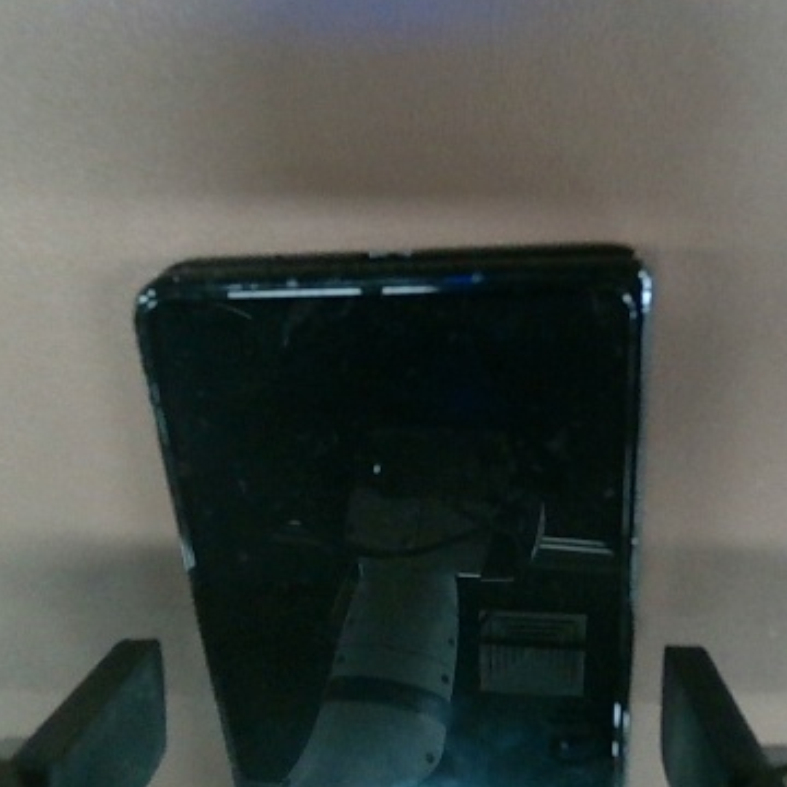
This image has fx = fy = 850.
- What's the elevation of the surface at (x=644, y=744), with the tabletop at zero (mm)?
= 0
